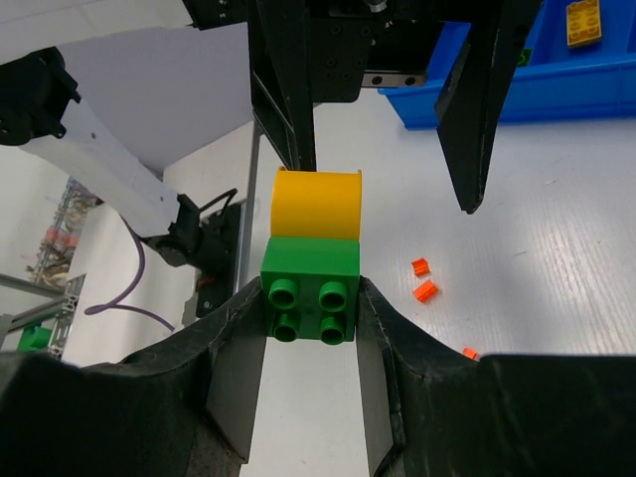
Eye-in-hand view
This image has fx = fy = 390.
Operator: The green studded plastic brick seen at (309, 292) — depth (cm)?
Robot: 12.6 cm
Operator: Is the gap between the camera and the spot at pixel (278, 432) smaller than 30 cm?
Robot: nope
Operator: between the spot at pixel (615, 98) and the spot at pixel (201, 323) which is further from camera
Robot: the spot at pixel (615, 98)
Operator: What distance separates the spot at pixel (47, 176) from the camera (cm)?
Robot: 213.8 cm
